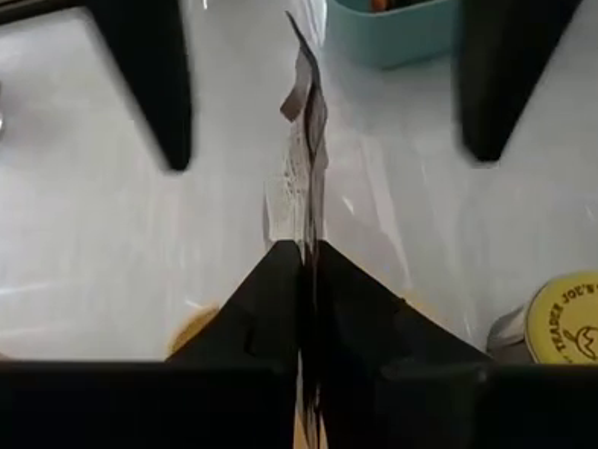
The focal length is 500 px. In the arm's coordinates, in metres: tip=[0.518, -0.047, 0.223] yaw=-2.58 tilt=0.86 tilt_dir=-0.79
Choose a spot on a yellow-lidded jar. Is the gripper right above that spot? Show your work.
Yellow-lidded jar: at (592, 321)
Spot straight below the gripper: (368, 374)
Error right in the picture ≈ 0.096 m
Error up in the picture ≈ 0.006 m
Picture right, in the arm's axes = (cos(yaw), sin(yaw)) = (cos(-2.58), sin(-2.58)) = (-0.846, -0.533)
Picture up, in the arm's axes = (-sin(yaw), cos(yaw)) = (0.533, -0.846)
Move = error right × picture right + error up × picture up = 0.096 × (-0.846, -0.533) + 0.006 × (0.533, -0.846) = (-0.078, -0.056) m
New position = tip + move = (0.518, -0.047) + (-0.078, -0.056) = (0.440, -0.103) m
Distance to move = √((-0.078)² + (-0.056)²) = 0.096 m
Lined up (within 0.02 m)? 0.096 ≥ 0.02, so no
